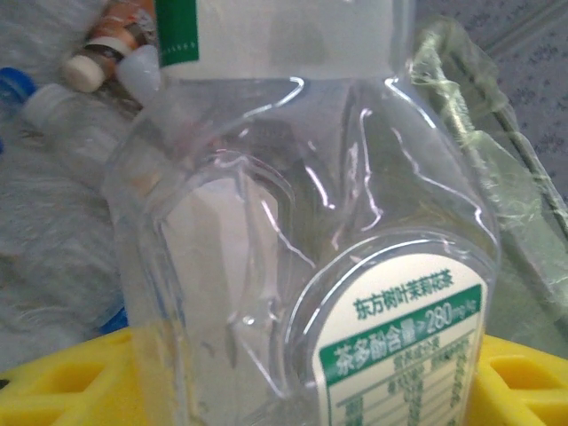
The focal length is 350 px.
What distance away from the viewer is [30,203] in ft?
0.924

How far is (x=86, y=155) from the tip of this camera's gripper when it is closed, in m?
0.320

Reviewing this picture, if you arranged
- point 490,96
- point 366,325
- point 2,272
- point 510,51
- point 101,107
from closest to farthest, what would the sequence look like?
1. point 366,325
2. point 2,272
3. point 490,96
4. point 101,107
5. point 510,51

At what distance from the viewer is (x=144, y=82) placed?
364 mm

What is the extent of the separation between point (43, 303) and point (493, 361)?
299 millimetres

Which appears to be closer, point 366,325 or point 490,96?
point 366,325

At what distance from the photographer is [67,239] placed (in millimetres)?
290

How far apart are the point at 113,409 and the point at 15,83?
311 mm

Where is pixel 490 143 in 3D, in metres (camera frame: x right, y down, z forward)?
(0.207, -0.072, 0.353)

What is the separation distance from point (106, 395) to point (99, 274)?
0.877 feet

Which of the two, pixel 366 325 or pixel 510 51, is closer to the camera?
pixel 366 325

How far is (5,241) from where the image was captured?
0.853ft

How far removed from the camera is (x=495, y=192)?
0.341 meters

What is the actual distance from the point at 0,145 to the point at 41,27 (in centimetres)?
16.8

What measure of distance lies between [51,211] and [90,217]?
0.030 m

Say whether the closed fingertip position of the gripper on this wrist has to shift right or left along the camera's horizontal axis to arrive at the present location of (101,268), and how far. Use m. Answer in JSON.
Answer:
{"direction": "left", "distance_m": 0.163}

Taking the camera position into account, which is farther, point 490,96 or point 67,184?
point 490,96

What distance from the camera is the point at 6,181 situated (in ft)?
0.908

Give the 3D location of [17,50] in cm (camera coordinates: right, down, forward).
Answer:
(-25.6, -15.4, 32.5)

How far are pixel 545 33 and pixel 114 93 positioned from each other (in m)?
0.806

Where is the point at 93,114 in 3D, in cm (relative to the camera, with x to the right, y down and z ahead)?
(-20.0, -10.2, 35.4)

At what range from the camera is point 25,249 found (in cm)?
26.6

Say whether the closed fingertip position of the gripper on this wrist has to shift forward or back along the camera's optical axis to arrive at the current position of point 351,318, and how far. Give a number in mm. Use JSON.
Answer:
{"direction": "back", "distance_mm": 41}

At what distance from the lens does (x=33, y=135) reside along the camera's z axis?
30.5 centimetres

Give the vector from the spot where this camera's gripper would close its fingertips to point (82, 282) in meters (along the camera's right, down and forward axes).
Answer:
(-0.171, 0.022, 0.191)

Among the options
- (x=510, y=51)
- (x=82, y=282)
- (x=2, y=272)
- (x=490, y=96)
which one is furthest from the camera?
(x=510, y=51)

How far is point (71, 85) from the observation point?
1.143 ft
